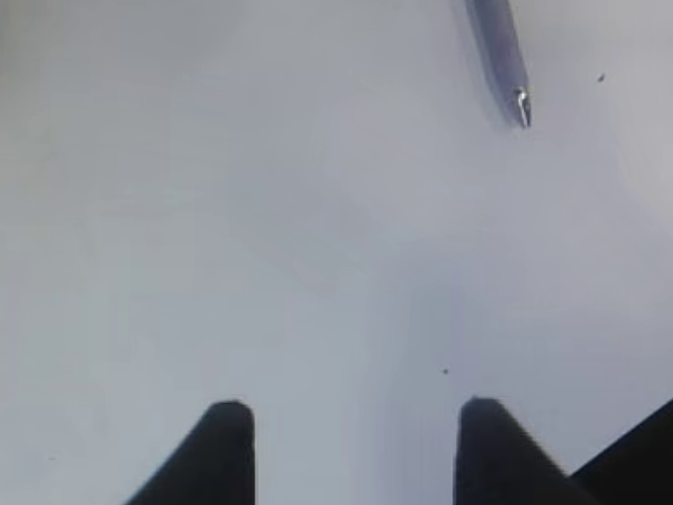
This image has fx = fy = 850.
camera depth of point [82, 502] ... 336 millimetres
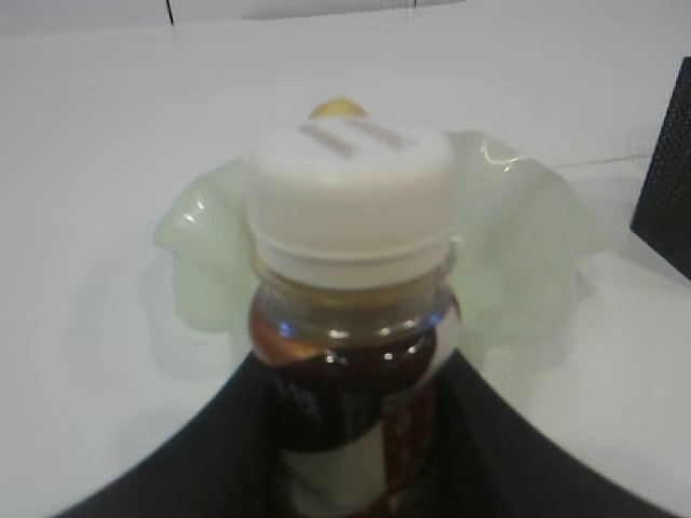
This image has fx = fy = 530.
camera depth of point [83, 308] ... 303 millimetres
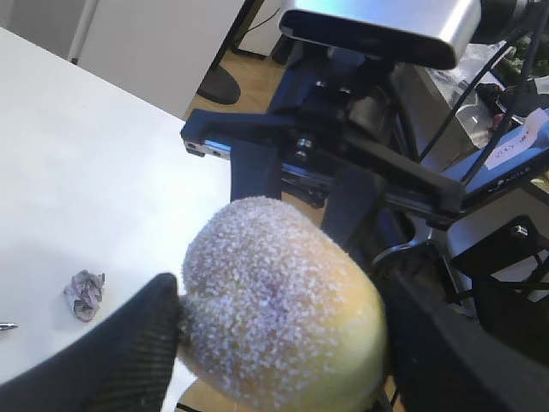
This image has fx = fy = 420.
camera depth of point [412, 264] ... 423 millimetres
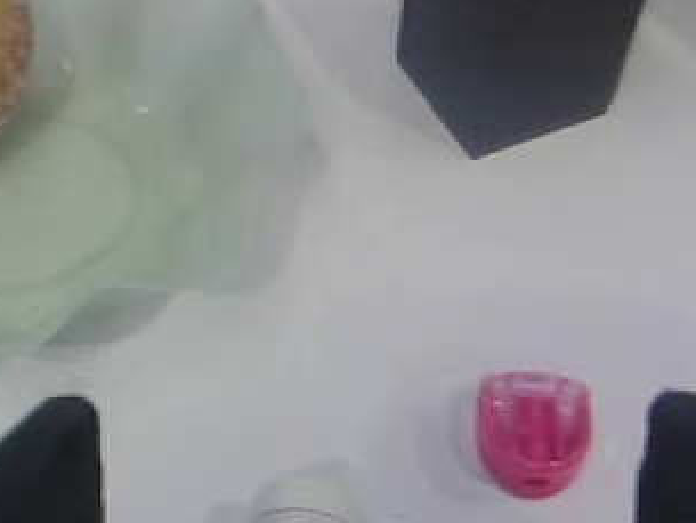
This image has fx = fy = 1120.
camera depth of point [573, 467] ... 368 millimetres
